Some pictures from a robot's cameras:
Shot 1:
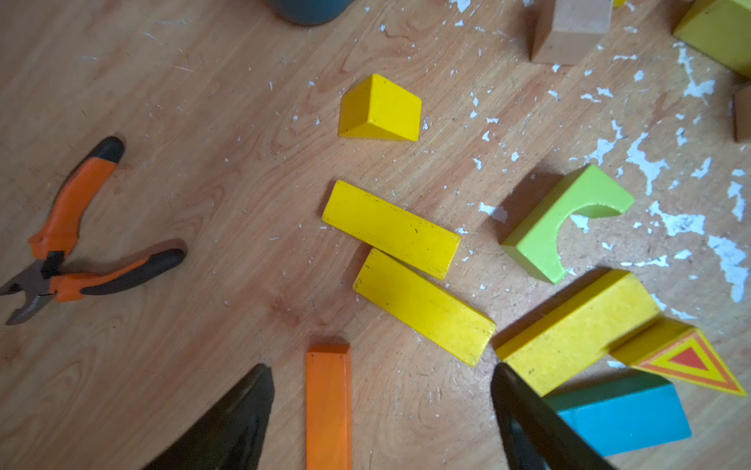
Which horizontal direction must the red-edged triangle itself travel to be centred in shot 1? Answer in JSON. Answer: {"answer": "left"}
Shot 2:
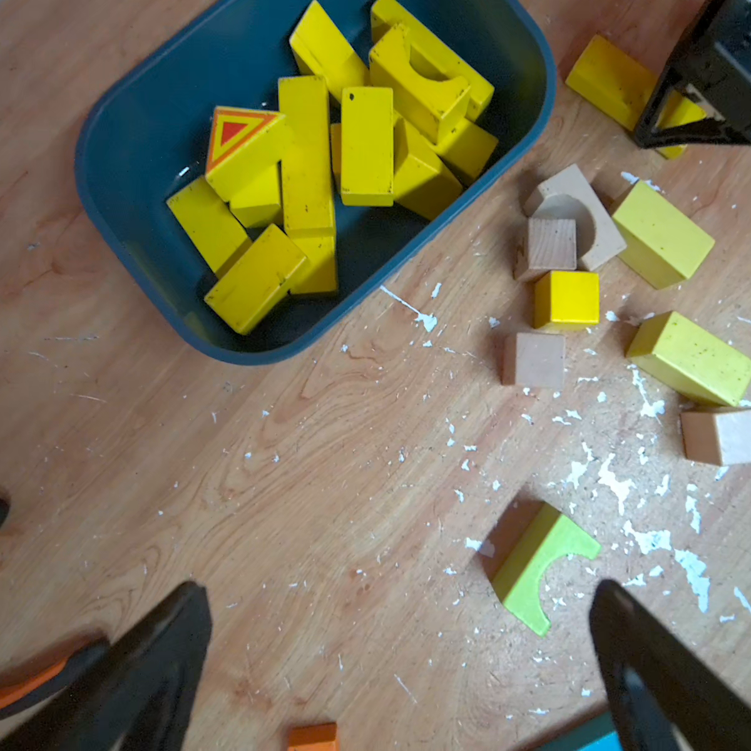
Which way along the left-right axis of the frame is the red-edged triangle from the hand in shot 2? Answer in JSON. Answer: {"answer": "left"}
